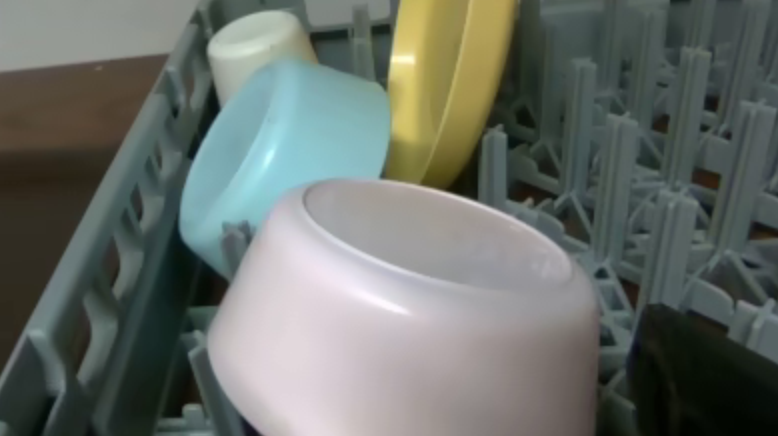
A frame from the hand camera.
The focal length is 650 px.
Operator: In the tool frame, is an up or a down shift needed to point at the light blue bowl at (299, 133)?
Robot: down
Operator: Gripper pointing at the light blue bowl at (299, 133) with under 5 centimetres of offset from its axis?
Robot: yes
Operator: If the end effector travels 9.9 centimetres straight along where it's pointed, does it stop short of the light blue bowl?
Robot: yes
